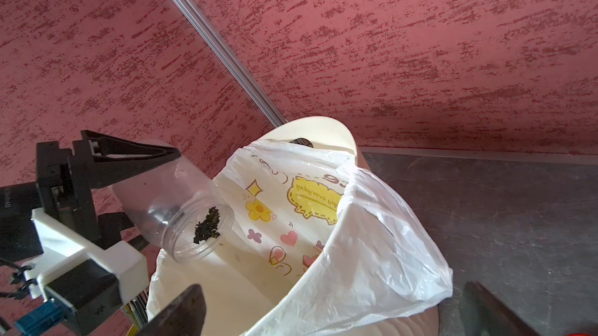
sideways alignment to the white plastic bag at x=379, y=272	36 millimeters right.
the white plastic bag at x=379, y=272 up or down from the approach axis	Down.
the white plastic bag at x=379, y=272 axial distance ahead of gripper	75 millimeters.
